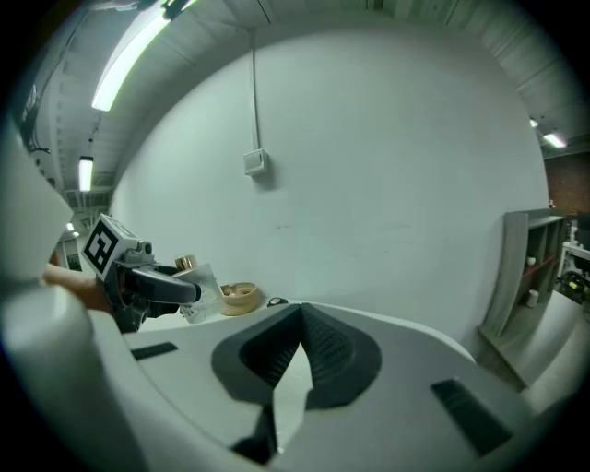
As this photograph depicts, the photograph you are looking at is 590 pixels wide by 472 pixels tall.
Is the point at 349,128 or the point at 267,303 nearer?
the point at 349,128

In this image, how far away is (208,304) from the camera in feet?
0.558

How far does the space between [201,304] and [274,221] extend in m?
0.418

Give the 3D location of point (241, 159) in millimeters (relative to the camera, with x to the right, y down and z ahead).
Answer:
(-247, -334, 549)

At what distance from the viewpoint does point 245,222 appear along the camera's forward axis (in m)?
0.585

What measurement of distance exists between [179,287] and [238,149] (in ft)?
2.031

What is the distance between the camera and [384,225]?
1.450 feet

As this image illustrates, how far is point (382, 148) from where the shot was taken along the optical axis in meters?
0.403

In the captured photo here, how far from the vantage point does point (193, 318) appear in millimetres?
151

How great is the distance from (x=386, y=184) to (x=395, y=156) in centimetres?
11.5

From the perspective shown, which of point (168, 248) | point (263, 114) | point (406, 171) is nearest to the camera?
point (406, 171)

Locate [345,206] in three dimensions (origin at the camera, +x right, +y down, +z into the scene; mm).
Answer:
(171, -99, 471)

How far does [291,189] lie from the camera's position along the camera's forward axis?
51.3 cm

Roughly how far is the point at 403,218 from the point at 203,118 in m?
1.123

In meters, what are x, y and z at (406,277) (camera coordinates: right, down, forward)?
(0.416, 0.164, 0.439)

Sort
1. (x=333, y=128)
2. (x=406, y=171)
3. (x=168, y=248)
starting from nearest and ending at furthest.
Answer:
(x=406, y=171)
(x=333, y=128)
(x=168, y=248)

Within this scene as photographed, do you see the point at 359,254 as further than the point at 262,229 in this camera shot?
No

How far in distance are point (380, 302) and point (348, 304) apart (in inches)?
5.05

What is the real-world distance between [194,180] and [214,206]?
23.4 cm

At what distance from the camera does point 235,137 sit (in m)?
0.542

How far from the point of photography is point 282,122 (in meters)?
0.479

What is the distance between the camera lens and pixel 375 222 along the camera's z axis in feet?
1.475
